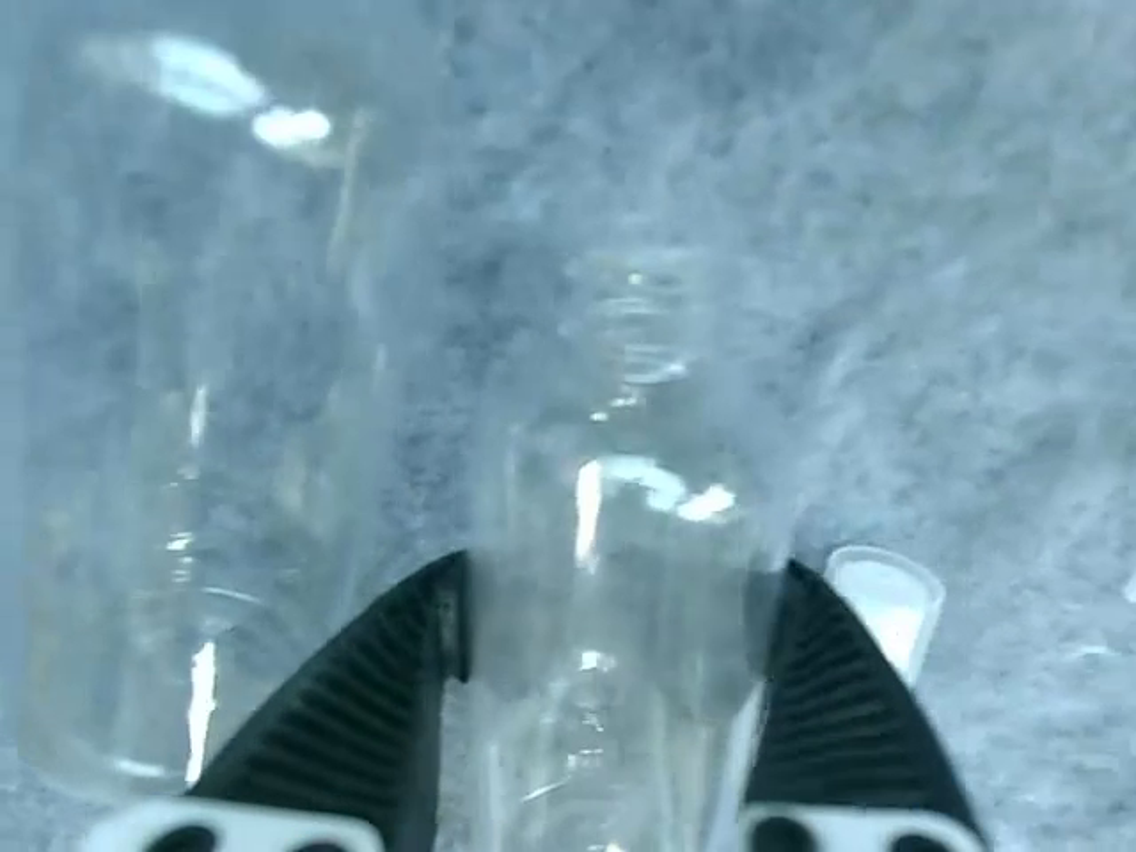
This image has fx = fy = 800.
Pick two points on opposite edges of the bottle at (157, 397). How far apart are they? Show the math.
Actual size ~ 5.1 cm
Endpoints: (25, 393), (395, 406)
Apparent size = sqrt((395 - 25)**2 + (406 - 393)**2) = 370 px
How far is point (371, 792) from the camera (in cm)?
8.3
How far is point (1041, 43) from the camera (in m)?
0.093
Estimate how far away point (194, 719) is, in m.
0.139
